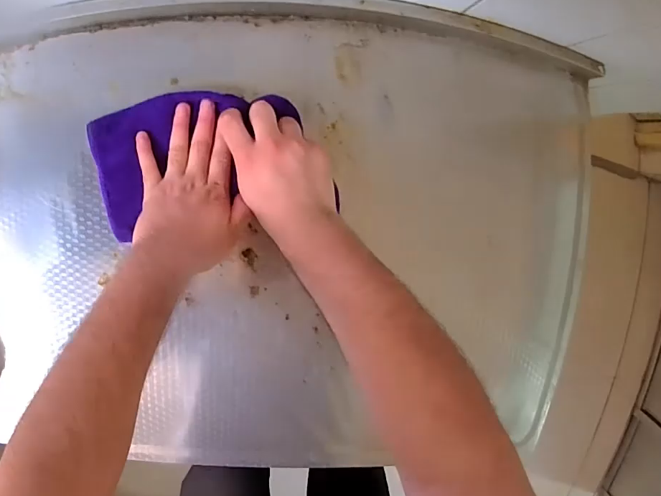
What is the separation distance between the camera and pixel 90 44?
39.6cm

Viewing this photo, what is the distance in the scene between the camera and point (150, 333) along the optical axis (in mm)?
312

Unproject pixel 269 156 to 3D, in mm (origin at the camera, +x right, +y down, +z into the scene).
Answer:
(-52, -83, 394)

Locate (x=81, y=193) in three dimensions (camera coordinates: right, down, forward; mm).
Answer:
(-263, -67, 421)

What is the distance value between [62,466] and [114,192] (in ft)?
0.987

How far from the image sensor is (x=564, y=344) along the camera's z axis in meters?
0.577

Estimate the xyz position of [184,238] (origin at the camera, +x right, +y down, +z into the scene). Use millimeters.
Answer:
(-130, -10, 380)

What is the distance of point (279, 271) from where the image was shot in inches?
18.67

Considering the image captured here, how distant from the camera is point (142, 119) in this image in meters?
0.414

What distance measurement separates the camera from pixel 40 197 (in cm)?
41.3

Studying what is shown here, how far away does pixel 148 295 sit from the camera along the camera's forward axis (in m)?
0.322

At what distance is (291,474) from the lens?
0.926m

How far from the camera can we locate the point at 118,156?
0.412 m
